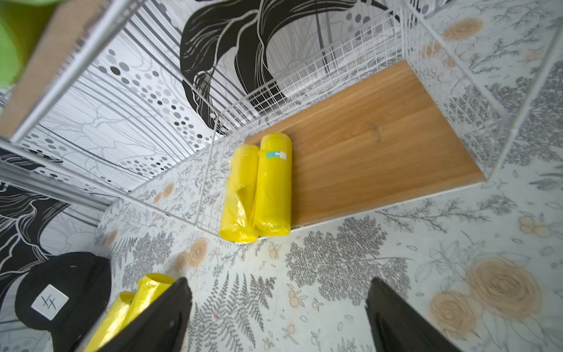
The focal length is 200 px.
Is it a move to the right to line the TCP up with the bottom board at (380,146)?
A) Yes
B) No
A
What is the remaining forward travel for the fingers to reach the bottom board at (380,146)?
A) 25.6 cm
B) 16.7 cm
B
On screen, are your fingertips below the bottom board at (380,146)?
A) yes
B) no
A
